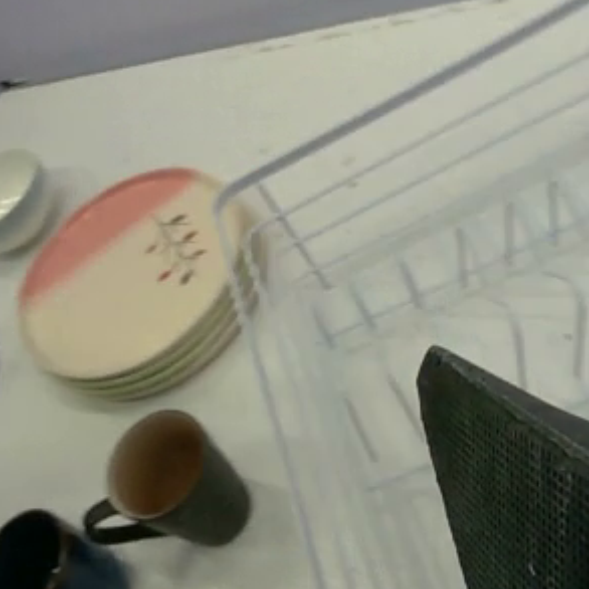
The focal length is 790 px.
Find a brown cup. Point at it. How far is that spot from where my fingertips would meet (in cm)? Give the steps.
Where the fingertips would meet: pixel (179, 344), depth ≈ 14.9 cm
Brown cup: pixel (208, 507), depth ≈ 45.5 cm
Forward = object depth - fingertip depth = 45.5 - 14.9 = 30.6 cm
Right of the fingertips ≈ 1.4 cm
Down from the fingertips ≈ 13.1 cm
Straight-line distance = sqrt(forward^2 + right^2 + down^2) = sqrt(30.6^2 + 1.4^2 + 13.1^2) = 33.3 cm
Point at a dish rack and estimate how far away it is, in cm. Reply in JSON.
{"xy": [575, 212], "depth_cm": 51.0}
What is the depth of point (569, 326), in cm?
46.8
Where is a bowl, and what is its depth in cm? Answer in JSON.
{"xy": [3, 198], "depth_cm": 77.9}
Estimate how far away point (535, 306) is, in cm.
48.6
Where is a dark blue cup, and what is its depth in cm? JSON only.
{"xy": [57, 583], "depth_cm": 44.8}
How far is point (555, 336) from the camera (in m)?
0.47
